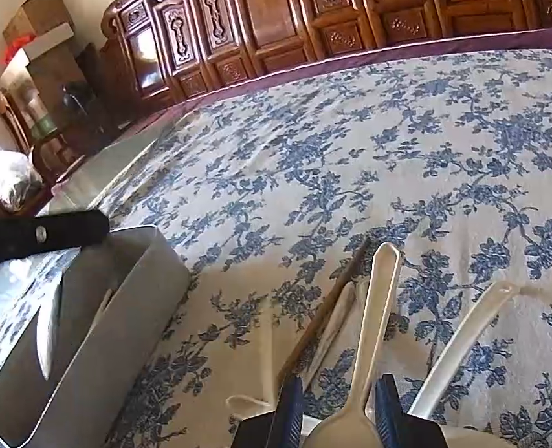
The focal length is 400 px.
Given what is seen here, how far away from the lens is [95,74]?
1953 mm

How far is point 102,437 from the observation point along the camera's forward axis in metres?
0.231

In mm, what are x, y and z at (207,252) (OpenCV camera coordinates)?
(-63, 25, 360)

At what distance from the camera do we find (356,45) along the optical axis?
4.050ft

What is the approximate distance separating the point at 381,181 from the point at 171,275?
190 mm

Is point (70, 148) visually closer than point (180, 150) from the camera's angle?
No

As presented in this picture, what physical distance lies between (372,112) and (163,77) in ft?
5.073

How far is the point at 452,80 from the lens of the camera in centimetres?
46.4

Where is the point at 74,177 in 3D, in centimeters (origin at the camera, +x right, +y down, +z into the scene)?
(-55.7, -14.6, 100.1)

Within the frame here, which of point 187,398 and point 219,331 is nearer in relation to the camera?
point 187,398

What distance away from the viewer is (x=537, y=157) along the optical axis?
10.70 inches

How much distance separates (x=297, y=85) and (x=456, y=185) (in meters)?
0.468

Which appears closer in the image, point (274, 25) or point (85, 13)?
point (274, 25)

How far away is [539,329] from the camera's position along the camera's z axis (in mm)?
168

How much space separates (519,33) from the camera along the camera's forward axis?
2.917 feet

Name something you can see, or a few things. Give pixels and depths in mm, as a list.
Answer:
- plastic fork (351,436): 113 mm

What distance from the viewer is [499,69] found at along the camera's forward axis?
17.67 inches

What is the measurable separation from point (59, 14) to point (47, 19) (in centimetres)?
8.3
